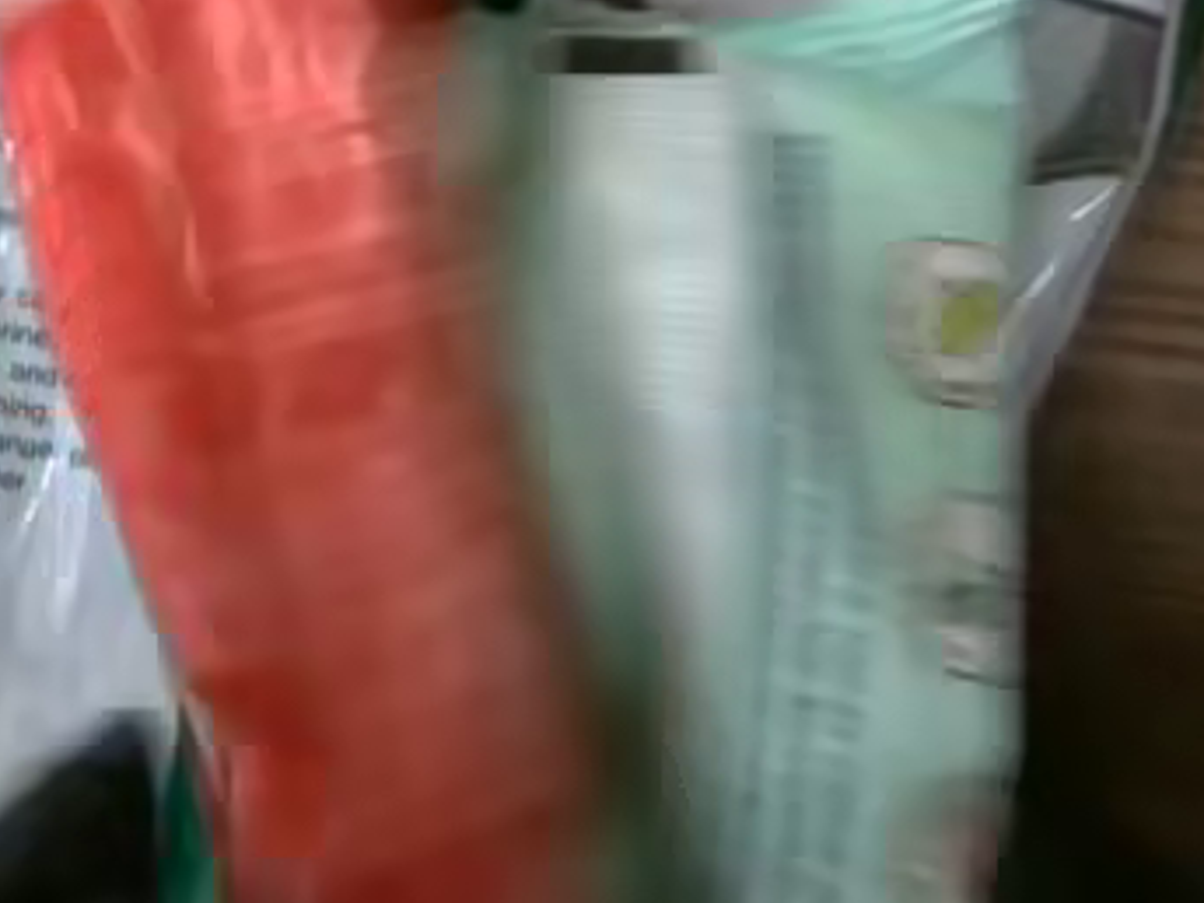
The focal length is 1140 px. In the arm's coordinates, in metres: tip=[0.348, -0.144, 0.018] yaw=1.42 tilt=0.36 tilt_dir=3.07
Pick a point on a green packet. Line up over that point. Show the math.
Green packet: at (771, 173)
Going straight down, the gripper lands at: (542, 772)
Gap right in the picture ~ 0.017 m
Gap up in the picture ~ 0.049 m
Picture right, in the arm's axes = (cos(yaw), sin(yaw)) = (cos(1.42), sin(1.42)) = (0.150, 0.989)
Picture up, in the arm's axes = (-sin(yaw), cos(yaw)) = (-0.989, 0.150)
Move = gap right * picture right + gap up * picture up = 0.017 * (0.150, 0.989) + 0.049 * (-0.989, 0.150) = (-0.046, 0.024) m
Target = tip + move = (0.348, -0.144) + (-0.046, 0.024) = (0.302, -0.120) m
Distance to move = sqrt((-0.046)**2 + 0.024**2) = 0.052 m
Already lined up (within 0.02 m)? 0.052 >= 0.02, so no
